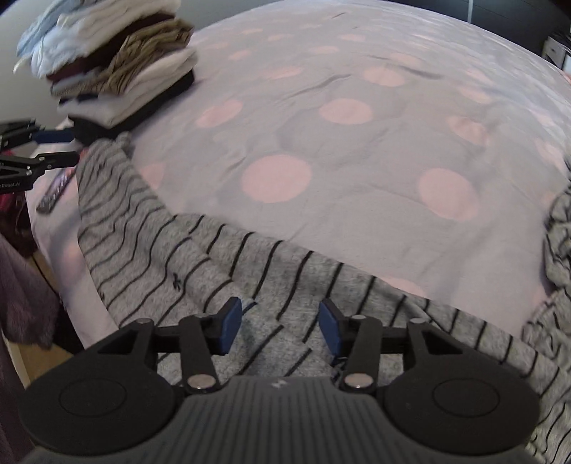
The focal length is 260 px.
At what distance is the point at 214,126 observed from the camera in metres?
0.344

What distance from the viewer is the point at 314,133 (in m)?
0.303

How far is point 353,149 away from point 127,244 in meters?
0.261

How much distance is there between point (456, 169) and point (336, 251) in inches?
7.08

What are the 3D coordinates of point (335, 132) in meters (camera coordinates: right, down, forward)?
(0.066, -0.130, 0.301)

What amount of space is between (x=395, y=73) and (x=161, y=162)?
0.417 m

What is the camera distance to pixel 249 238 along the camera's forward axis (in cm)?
21.4

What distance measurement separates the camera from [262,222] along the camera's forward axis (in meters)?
0.247

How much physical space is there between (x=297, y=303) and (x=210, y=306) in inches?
2.44

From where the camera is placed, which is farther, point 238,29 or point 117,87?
point 238,29

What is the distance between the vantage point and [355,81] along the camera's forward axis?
1.205 feet

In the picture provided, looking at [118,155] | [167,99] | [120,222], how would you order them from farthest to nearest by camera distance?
[167,99]
[118,155]
[120,222]

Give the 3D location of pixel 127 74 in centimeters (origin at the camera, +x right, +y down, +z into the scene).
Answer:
(-23.0, -24.8, 29.5)

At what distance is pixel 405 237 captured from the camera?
0.218 m

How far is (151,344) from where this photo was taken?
76 millimetres

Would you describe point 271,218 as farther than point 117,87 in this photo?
No

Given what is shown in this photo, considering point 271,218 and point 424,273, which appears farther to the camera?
point 271,218

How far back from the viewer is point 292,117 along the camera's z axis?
32.8cm

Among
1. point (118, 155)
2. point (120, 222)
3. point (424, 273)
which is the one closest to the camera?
point (424, 273)

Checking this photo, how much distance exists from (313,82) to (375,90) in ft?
0.330

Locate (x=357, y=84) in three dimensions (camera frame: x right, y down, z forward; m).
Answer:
(0.121, -0.245, 0.360)

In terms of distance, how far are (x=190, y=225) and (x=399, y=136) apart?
0.257 meters

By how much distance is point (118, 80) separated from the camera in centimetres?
28.6
